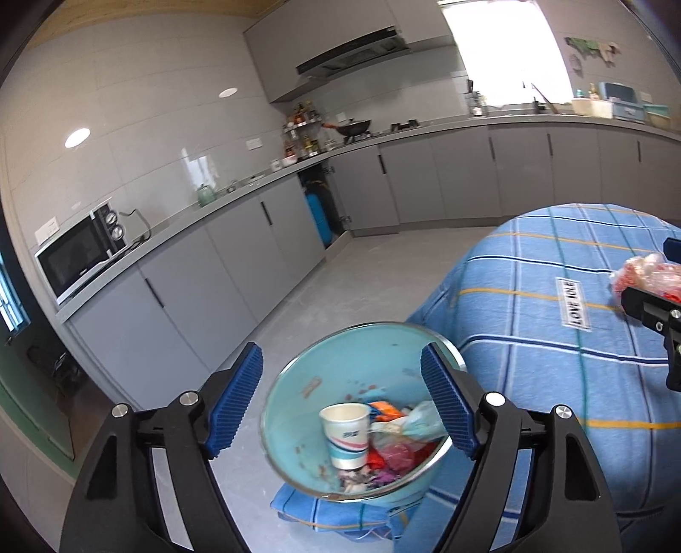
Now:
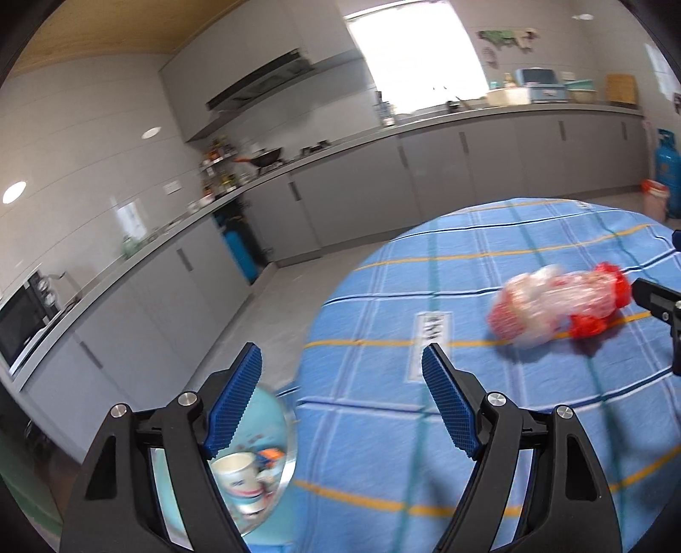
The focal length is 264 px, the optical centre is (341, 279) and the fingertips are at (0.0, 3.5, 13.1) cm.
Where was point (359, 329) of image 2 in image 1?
[513, 282]
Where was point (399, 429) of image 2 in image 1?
[567, 361]
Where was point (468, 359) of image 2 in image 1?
[599, 317]
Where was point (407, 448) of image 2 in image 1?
[576, 375]
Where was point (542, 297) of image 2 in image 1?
[651, 275]
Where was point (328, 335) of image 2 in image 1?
[483, 284]
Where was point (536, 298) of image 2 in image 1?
[648, 274]
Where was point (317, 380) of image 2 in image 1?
[487, 320]
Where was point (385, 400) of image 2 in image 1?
[550, 339]
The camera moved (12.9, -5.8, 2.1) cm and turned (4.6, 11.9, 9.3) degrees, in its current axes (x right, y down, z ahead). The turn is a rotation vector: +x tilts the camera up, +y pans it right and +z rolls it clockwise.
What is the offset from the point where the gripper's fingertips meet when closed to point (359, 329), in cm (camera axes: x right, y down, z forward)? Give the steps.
In image 1: (513, 282)
Lens distortion: too large to triangulate
Estimated depth ≈ 29.2 cm
Right of the camera = (x - centre x) · depth / focal length = (359 - 341) · 29.2 / 264 = 2.0 cm
Down from the camera = (y - centre y) · depth / focal length = (329 - 279) · 29.2 / 264 = 5.5 cm
From the fingertips = (right, down, depth) - fingertips = (2.0, 5.5, 29.2) - (0.0, 3.5, 13.1) = (2.0, 2.0, 16.1) cm
Between the fingers? no
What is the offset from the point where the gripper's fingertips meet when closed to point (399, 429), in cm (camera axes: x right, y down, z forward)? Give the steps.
In image 1: (567, 361)
Lens distortion: too large to triangulate
Estimated depth ≈ 17.3 cm
Right of the camera ≈ 4.4 cm
Down from the camera ≈ 11.4 cm
From the fingertips = (right, down, depth) - fingertips = (4.4, 11.4, 17.3) - (0.0, 3.5, 13.1) = (4.4, 7.9, 4.2) cm
Between the fingers? no
